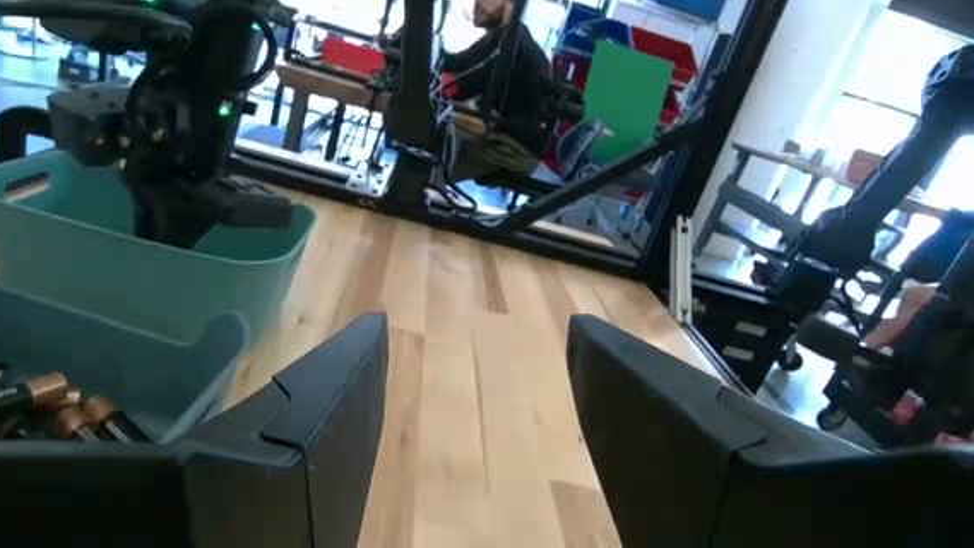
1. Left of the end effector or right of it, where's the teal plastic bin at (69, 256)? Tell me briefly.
Going by the photo, left.
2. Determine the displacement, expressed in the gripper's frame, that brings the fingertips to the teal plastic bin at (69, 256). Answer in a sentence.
You'd move 228 mm to the left, 63 mm down and 209 mm forward.
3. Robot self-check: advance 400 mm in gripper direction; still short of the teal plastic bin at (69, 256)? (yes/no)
No
